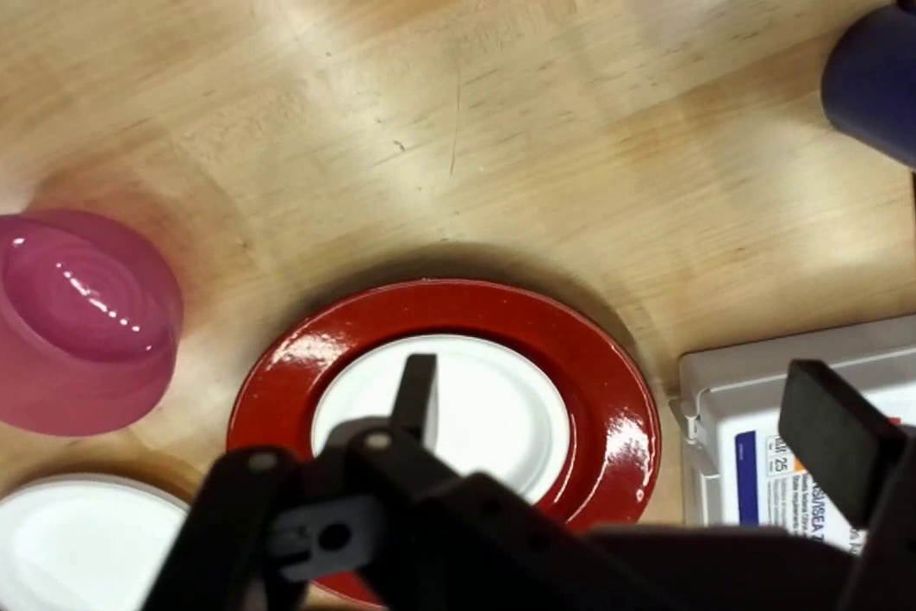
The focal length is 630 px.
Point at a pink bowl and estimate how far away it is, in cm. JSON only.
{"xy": [66, 300], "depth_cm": 33.3}
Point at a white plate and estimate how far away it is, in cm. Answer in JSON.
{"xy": [502, 423], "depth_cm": 38.0}
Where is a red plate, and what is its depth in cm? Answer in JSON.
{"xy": [598, 494], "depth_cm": 40.0}
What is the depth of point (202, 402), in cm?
36.8
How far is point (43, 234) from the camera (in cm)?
31.5
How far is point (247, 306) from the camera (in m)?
0.343
